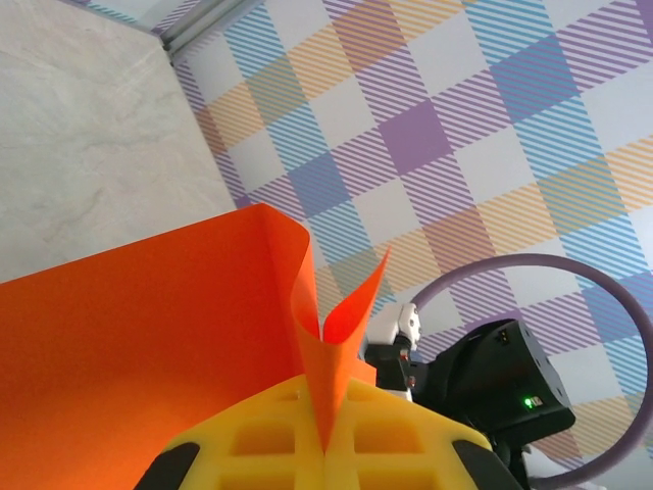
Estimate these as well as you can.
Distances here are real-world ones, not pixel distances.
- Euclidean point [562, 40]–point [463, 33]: 12.9 cm.
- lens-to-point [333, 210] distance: 69.1 cm.
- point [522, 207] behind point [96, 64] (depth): 9.2 cm.
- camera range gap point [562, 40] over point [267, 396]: 45.3 cm.
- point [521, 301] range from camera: 61.5 cm.
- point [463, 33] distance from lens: 57.1 cm.
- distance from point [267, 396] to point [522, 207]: 60.6 cm.
